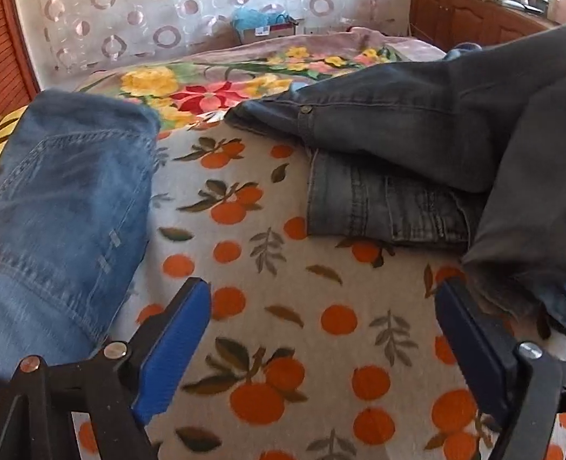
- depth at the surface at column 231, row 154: 30.7 centimetres
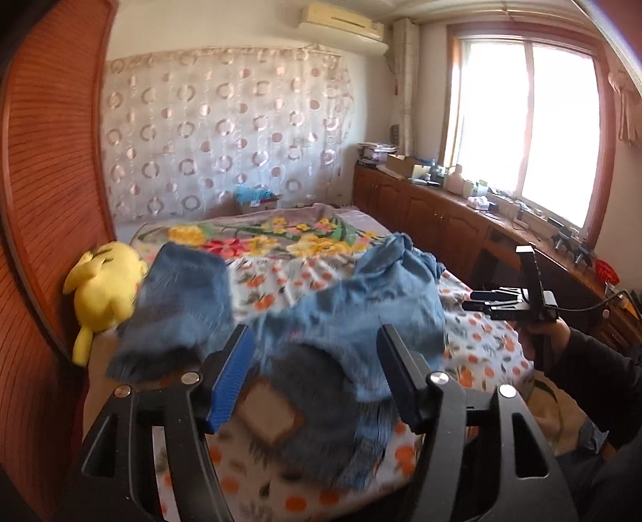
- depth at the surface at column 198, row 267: 41.5 centimetres
